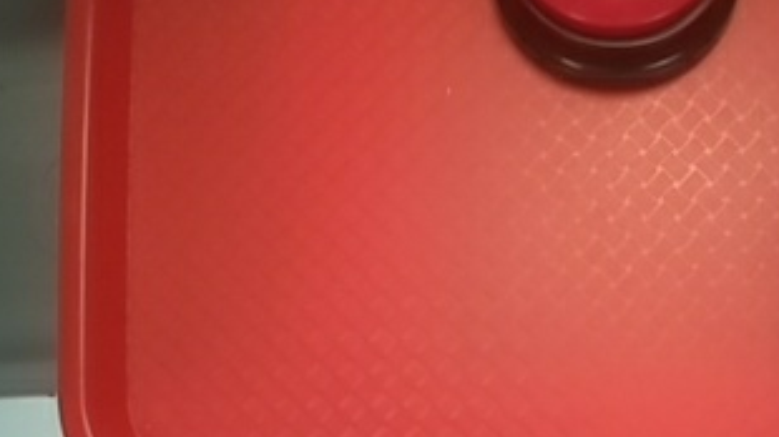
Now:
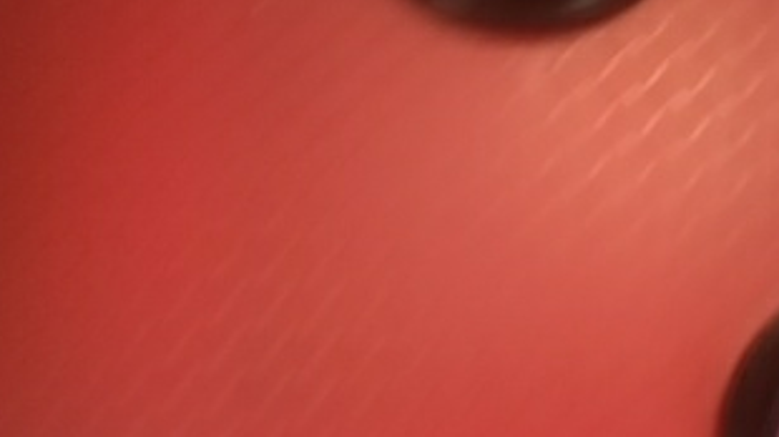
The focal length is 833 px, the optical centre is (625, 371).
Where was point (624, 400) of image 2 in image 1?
[730, 327]
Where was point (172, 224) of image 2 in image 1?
[401, 246]
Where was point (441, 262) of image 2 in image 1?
[591, 248]
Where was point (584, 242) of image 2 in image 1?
[687, 222]
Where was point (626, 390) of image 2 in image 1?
[731, 319]
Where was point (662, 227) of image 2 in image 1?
[739, 205]
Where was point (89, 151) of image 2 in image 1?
[337, 204]
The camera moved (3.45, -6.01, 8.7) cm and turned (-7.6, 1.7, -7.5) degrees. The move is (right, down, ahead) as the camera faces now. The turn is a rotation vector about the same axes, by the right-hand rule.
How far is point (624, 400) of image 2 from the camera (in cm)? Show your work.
In image 1: (730, 327)
Lens distortion: small
Without the rotation = (730, 327) rotated by (7.6, -1.7, 7.5) degrees = (719, 228)
Shift in y = 228 − 400 = -172 px
Pixels from centre = 228 − 371 = -143 px
Depth = (focal length × move down − pixels from centre × move ahead) ÷ shift = (833 × (-6.01) − (-143) × 8.7) ÷ (-172) = (-5006.33 − (-1244.1)) ÷ (-172) = -3762.23 ÷ (-172) = 21.9 cm
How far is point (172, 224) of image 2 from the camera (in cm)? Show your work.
In image 1: (401, 246)
Lens distortion: too large to triangulate
Estimated depth ≈ 21.2 cm
